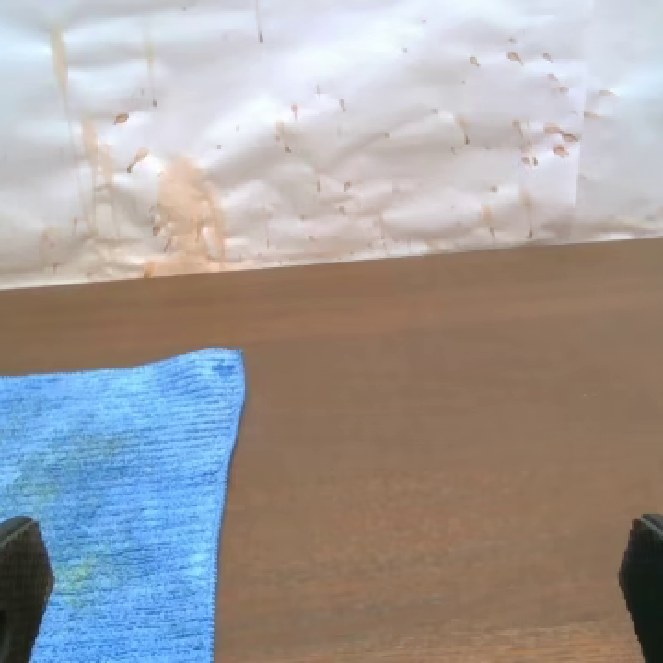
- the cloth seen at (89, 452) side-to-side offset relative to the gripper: Left: 6.4 inches
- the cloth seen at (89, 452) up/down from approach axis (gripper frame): Down: 6.3 inches
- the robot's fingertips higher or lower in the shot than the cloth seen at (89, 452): Lower
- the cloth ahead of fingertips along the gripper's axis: 8.7 inches
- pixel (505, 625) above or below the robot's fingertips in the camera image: Below
